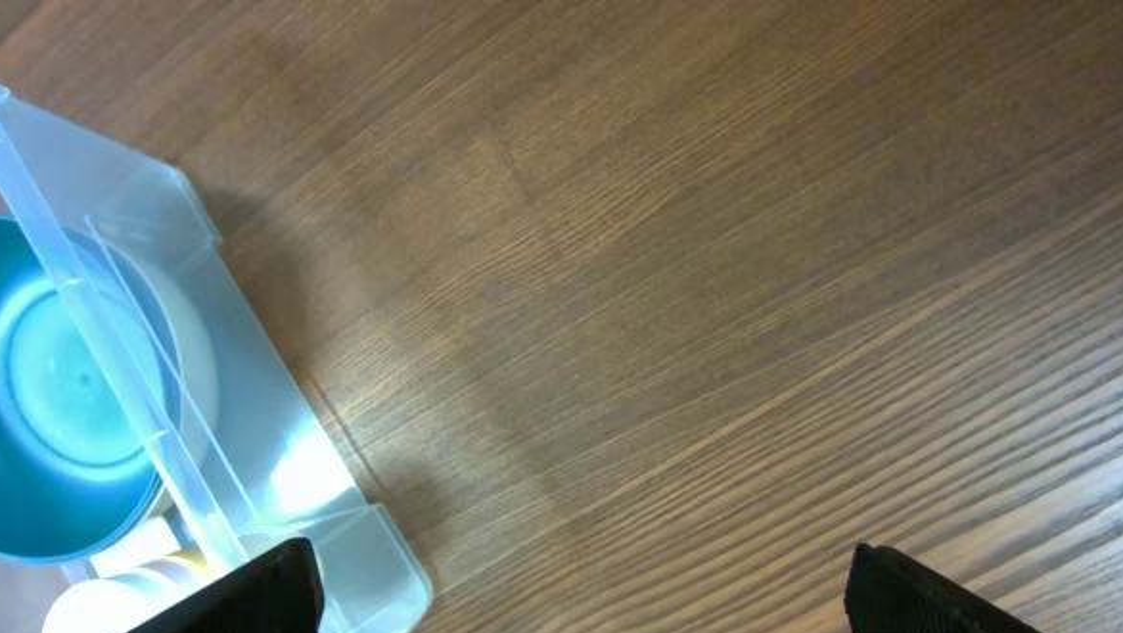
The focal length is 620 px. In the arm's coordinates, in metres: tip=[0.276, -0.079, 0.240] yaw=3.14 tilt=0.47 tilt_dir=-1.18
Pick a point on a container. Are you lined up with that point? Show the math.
Container: at (104, 210)
Spot straight below the gripper: (690, 411)
Offset right in the image ≈ -0.297 m
Offset up in the image ≈ 0.105 m
Image right, in the arm's axes = (cos(yaw), sin(yaw)) = (cos(3.14), sin(3.14)) = (-1.000, 0.002)
Image up, in the arm's axes = (-sin(yaw), cos(yaw)) = (-0.002, -1.000)
Move = offset right * image right + offset up * image up = -0.297 * (-1.000, 0.002) + 0.105 * (-0.002, -1.000) = (0.297, -0.106) m
Goal = tip + move = (0.276, -0.079) + (0.297, -0.106) = (0.573, -0.185) m
Length of the move = sqrt(0.297^2 + (-0.106)^2) = 0.315 m
Lined up (within 0.02 m)? 0.315 >= 0.02, so no
